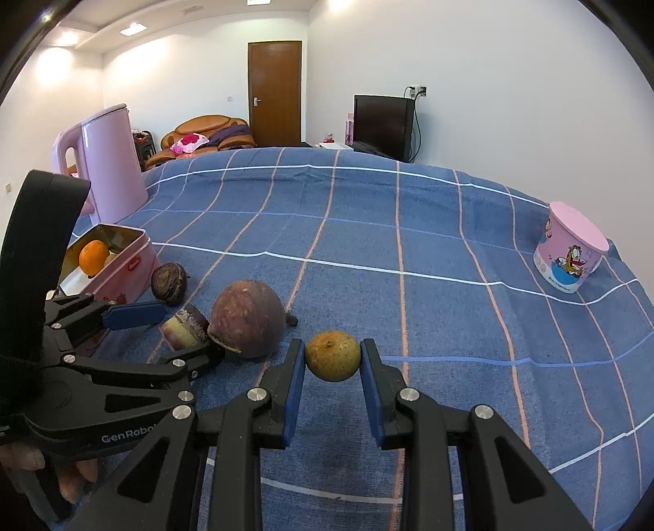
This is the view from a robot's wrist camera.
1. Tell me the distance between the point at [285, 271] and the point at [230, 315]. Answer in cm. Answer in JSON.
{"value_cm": 9.9}
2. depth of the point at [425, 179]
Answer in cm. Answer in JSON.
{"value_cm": 30.7}
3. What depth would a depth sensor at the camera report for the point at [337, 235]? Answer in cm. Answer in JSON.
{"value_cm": 27.4}
